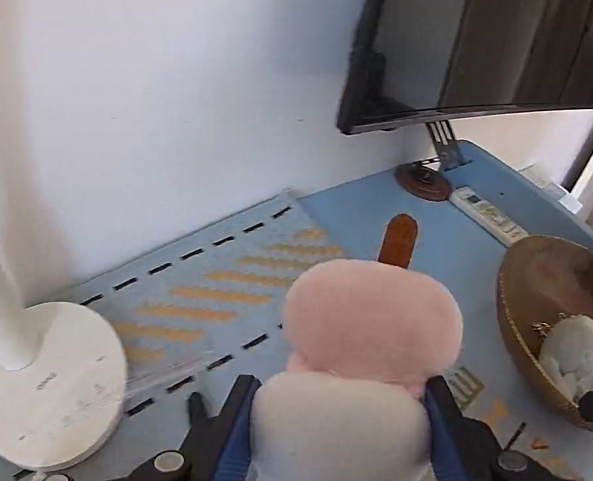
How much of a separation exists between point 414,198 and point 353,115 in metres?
0.23

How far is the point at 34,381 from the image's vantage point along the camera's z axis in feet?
0.88

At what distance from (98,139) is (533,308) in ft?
1.52

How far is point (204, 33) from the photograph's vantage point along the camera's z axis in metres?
0.32

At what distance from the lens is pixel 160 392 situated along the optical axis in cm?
29.4

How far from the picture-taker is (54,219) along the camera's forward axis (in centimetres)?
33.0

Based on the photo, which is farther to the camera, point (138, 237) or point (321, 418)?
point (138, 237)

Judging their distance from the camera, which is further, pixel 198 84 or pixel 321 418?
pixel 198 84

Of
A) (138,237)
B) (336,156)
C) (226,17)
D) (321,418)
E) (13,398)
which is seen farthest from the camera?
(336,156)

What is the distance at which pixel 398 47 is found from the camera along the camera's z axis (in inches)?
13.13

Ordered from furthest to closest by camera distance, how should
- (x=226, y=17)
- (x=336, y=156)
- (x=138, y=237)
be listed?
(x=336, y=156)
(x=138, y=237)
(x=226, y=17)

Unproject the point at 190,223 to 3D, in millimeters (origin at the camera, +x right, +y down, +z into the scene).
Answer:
(-119, -20, 438)

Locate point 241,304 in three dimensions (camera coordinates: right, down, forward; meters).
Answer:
(-0.050, 0.058, 0.362)

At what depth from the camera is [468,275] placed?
0.43 meters

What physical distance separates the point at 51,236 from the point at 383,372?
1.149 ft

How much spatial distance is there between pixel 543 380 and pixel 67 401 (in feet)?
1.29

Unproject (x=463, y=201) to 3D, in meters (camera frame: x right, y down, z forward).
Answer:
(0.233, -0.059, 0.532)

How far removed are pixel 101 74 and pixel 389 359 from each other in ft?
1.08

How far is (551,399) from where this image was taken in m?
0.28

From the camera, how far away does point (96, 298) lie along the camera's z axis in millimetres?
351

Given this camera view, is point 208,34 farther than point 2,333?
Yes

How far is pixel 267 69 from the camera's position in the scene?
1.219 ft

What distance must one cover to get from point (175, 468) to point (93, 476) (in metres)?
0.23
